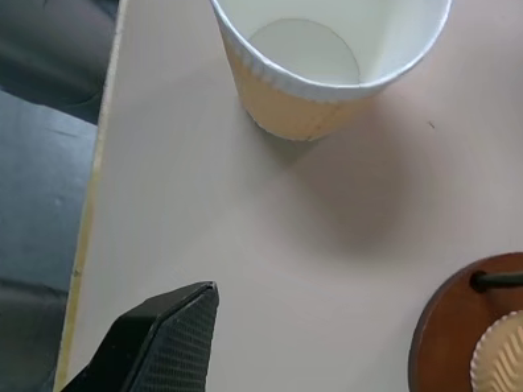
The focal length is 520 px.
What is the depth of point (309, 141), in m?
0.23
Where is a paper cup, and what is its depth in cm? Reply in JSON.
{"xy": [328, 12], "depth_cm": 22.6}
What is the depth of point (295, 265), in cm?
22.7
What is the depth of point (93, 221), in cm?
20.9
